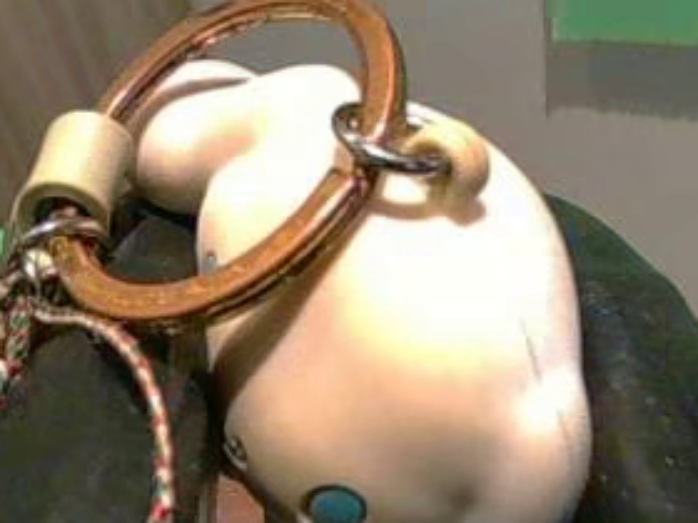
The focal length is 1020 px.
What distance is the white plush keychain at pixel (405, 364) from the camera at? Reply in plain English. Seen from the camera, the white plush keychain at pixel (405, 364) lies at a depth of 6.4 centimeters.
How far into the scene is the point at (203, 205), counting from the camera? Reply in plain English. The distance from the camera to the point at (203, 205) is 7.8 centimeters.
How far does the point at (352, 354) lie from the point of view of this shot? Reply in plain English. As far as I can tell, the point at (352, 354) is 6.6 centimeters from the camera.
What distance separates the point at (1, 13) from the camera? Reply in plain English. The camera is separated from the point at (1, 13) by 104.7 centimeters.
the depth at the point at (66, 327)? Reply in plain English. The camera is separated from the point at (66, 327) by 7.2 centimeters.
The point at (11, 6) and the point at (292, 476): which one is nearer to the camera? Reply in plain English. From the camera's viewpoint, the closer of the point at (11, 6) and the point at (292, 476) is the point at (292, 476).
